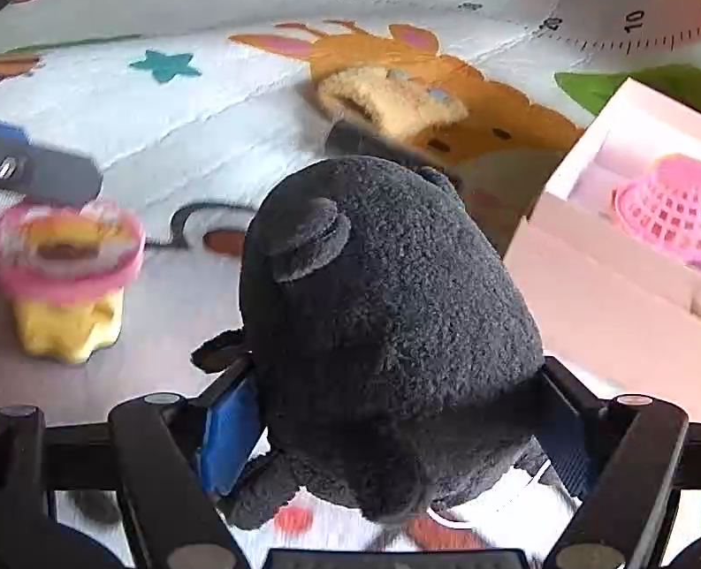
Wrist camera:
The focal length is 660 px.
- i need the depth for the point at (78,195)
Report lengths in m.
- 0.212 metres
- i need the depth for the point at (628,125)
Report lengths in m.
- 0.388 metres
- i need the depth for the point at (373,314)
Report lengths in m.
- 0.115 metres
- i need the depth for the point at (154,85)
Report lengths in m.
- 0.364 metres
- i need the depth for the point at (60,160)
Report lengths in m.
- 0.205 metres
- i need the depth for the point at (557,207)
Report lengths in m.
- 0.248 metres
